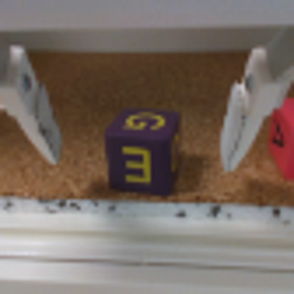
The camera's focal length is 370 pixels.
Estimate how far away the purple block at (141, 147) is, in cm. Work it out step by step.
Actual size ≈ 4.5 cm
Edges: (141, 110), (141, 190)
Size in pixels = 190 - 110 = 80 px
Depth = focal length * actual size / size in pixels = 370 * 4.5 / 80 = 20.8 cm
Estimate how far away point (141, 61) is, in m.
0.43
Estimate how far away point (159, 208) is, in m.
0.20
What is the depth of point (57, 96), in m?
0.34
